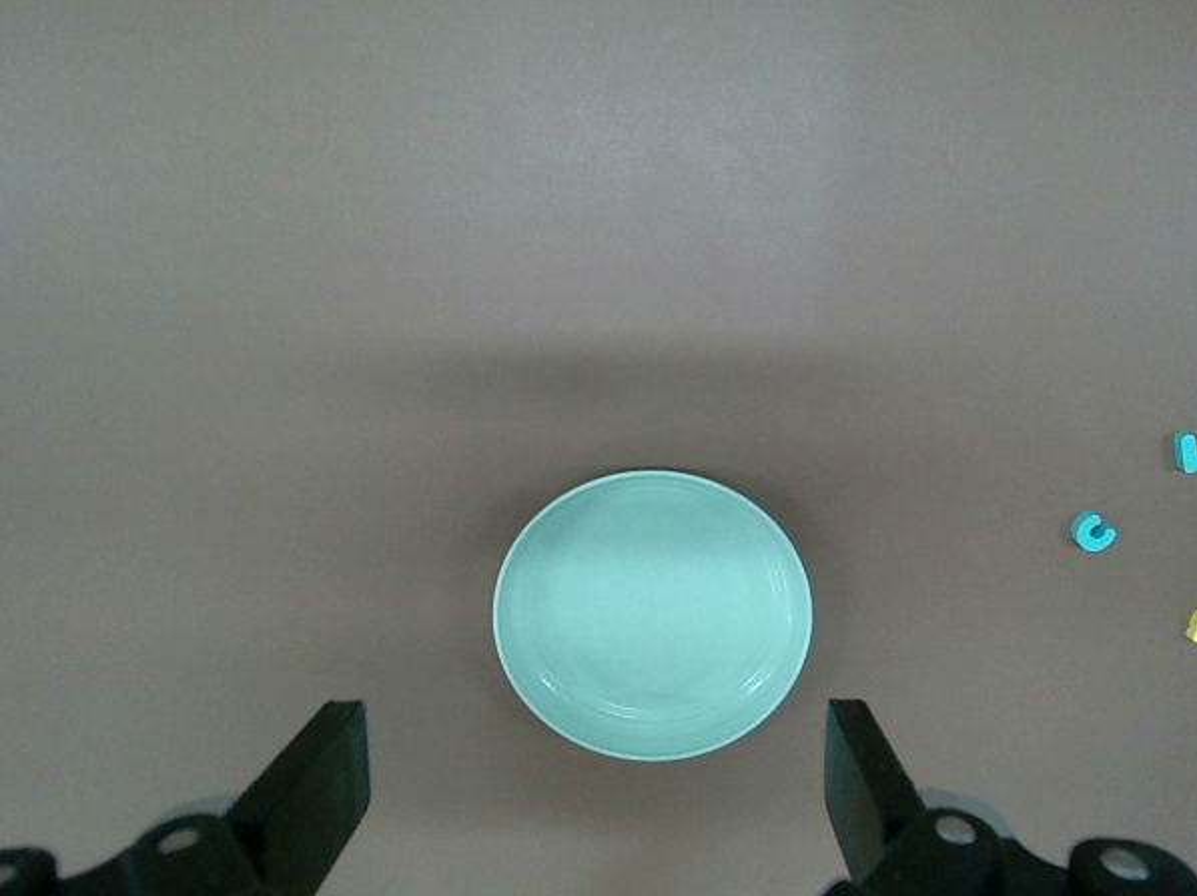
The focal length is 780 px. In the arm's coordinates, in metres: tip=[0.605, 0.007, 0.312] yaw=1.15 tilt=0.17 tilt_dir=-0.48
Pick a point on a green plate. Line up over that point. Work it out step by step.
Green plate: pixel (652, 596)
Where the gripper would land: (636, 389)
Error right in the image ≈ 0.008 m
Error up in the image ≈ -0.136 m
Image right, in the arm's axes = (cos(yaw), sin(yaw)) = (cos(1.15), sin(1.15)) = (0.408, 0.913)
Image up, in the arm's axes = (-sin(yaw), cos(yaw)) = (-0.913, 0.408)
Move = error right × image right + error up × image up = 0.008 × (0.408, 0.913) + (-0.136) × (-0.913, 0.408) = (0.127, -0.048) m
Target = tip + move = (0.605, 0.007) + (0.127, -0.048) = (0.732, -0.041) m
Length of the move = √(0.127² + (-0.048)²) = 0.136 m
Lined up before the move (within 0.02 m)? 0.136 ≥ 0.02, so no
